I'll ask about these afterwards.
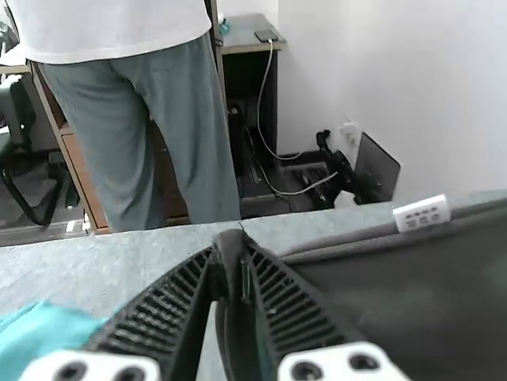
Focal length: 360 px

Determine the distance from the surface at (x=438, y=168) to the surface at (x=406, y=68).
32.0 centimeters.
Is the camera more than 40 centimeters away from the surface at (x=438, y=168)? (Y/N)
Y.
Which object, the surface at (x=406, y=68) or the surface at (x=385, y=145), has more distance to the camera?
The surface at (x=385, y=145).
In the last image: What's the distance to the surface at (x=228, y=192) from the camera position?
103.4 centimeters.
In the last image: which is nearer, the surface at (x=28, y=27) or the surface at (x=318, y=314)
The surface at (x=318, y=314).
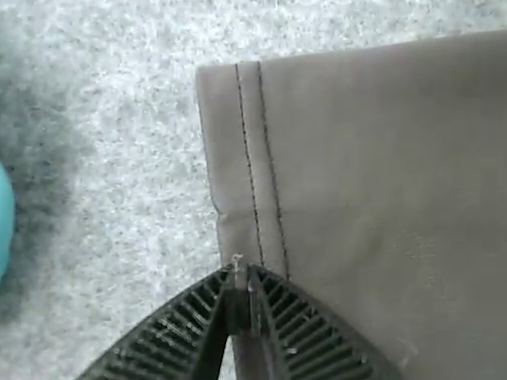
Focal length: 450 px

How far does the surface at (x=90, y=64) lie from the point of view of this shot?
14.6 centimeters.
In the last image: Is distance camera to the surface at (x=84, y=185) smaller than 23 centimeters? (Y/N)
Y.
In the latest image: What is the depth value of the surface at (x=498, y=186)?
12.6 centimeters.
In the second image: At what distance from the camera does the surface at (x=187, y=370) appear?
8.7 centimeters.
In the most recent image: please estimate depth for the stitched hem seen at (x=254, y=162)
13.1 centimeters.
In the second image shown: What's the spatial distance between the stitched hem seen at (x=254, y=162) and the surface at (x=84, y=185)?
5.3 centimeters.
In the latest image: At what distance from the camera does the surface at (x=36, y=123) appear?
14.4 centimeters.
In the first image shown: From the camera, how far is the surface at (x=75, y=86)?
74.1 centimeters.
